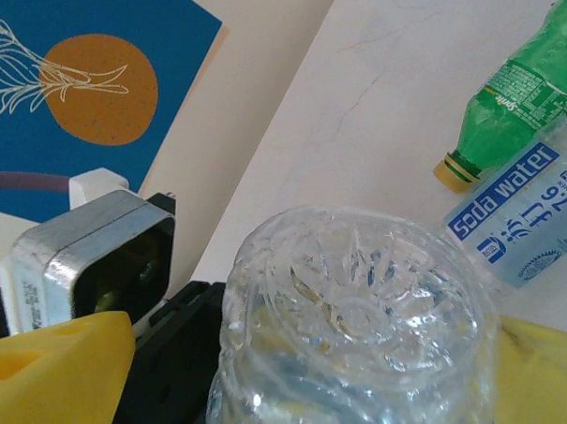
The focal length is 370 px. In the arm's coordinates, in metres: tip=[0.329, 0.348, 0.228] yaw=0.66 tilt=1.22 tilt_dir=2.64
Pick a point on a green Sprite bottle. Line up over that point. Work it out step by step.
Green Sprite bottle: at (525, 97)
Going straight down, the gripper lands at: (562, 392)
Gap right in the picture ≈ 0.051 m (measured in the arm's xy plane; from this camera angle, the point appears left of the landing spot)
Gap up in the picture ≈ 0.163 m
Picture right, in the arm's axes = (cos(yaw), sin(yaw)) = (cos(0.66), sin(0.66)) = (0.790, 0.613)
Picture up, in the arm's axes = (-sin(yaw), cos(yaw)) = (-0.613, 0.790)
Move = gap right · picture right + gap up · picture up = 0.051 · (0.790, 0.613) + 0.163 · (-0.613, 0.790) = (-0.060, 0.160) m
New position = tip + move = (0.329, 0.348) + (-0.060, 0.160) = (0.269, 0.508) m
Length of the move = √((-0.060)² + 0.160²) = 0.171 m
Already lined up (within 0.02 m)? 0.171 ≥ 0.02, so no
